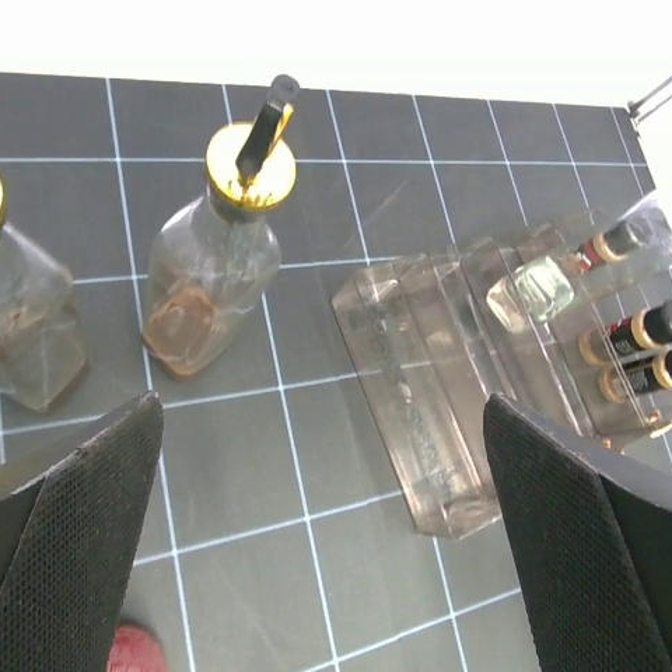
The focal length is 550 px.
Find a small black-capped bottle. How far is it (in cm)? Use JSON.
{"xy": [655, 328], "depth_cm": 51.0}
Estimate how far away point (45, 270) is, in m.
0.238
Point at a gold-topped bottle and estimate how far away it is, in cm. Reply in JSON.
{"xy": [216, 251], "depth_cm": 25.2}
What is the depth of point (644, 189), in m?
0.711
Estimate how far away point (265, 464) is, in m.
0.442
